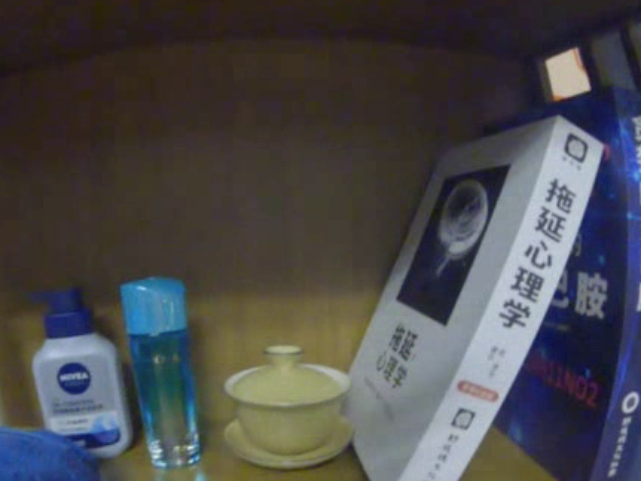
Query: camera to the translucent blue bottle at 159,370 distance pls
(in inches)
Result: 11.1 inches.
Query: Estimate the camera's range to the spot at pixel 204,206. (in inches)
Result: 15.0 inches.
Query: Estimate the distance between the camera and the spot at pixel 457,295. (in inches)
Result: 10.1 inches.
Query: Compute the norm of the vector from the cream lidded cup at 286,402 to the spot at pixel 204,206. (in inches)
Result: 7.7 inches.
